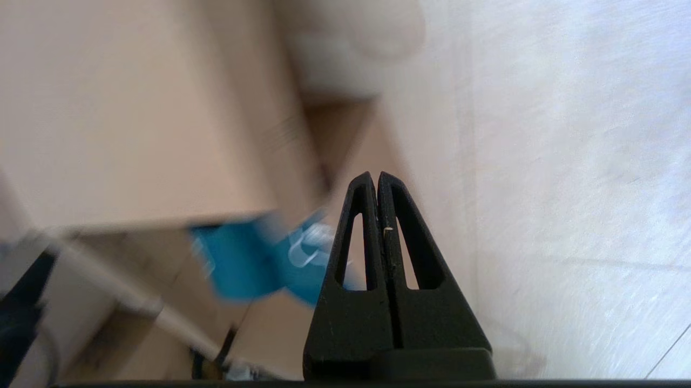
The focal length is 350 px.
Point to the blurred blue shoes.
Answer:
(249,264)

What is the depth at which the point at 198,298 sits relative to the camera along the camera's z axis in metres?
0.41

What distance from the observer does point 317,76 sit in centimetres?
31.4

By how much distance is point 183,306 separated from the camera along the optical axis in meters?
0.39

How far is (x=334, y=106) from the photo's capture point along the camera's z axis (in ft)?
1.06

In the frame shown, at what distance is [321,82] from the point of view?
1.036 ft

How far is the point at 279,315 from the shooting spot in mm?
493

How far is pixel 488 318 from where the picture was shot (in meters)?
0.45
